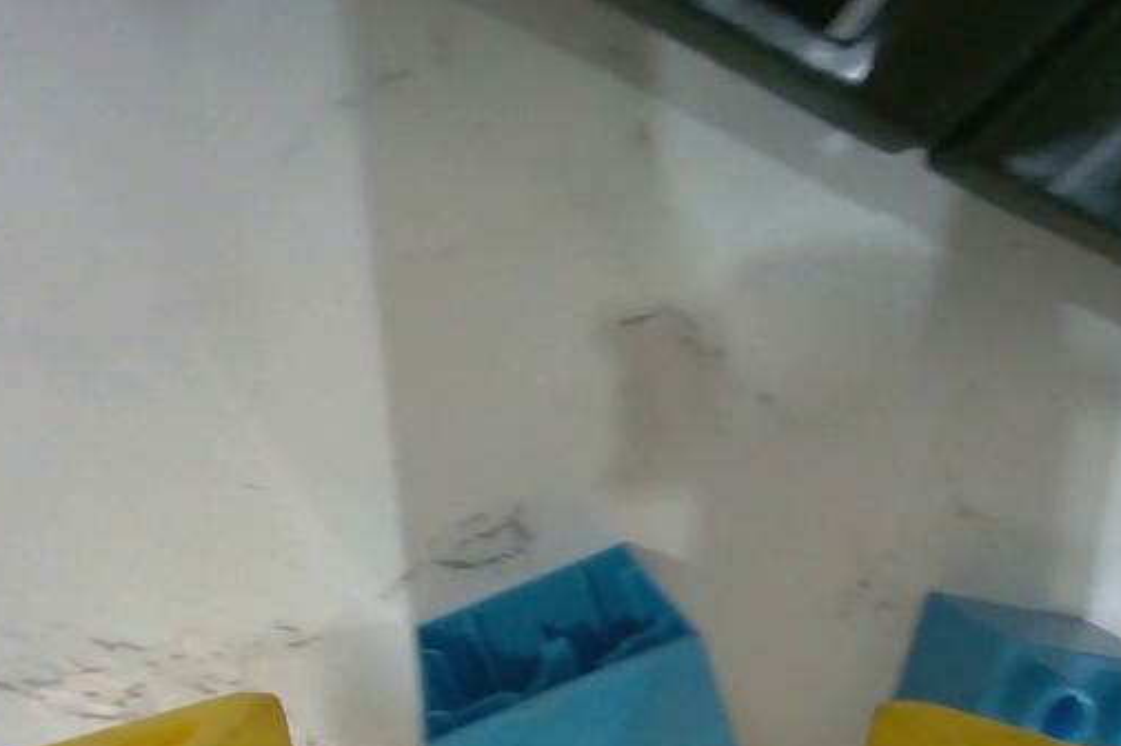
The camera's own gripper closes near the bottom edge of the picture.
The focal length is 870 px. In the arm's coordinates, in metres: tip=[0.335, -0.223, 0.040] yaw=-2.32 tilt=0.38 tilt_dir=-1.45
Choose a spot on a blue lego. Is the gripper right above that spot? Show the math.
Blue lego: pixel (573, 711)
Spot straight below the gripper: (578, 744)
Offset right in the image ≈ -0.001 m
Offset up in the image ≈ 0.006 m
Image right, in the arm's axes = (cos(yaw), sin(yaw)) = (cos(-2.32), sin(-2.32)) = (-0.681, -0.732)
Image up, in the arm's axes = (-sin(yaw), cos(yaw)) = (0.732, -0.681)
Move = offset right · image right + offset up · image up = -0.001 · (-0.681, -0.732) + 0.006 · (0.732, -0.681) = (0.005, -0.003) m
Goal = tip + move = (0.335, -0.223) + (0.005, -0.003) = (0.340, -0.226) m
Distance to move = √(0.005² + (-0.003)²) = 0.006 m
Lined up (within 0.02 m)? 0.006 < 0.02, so yes
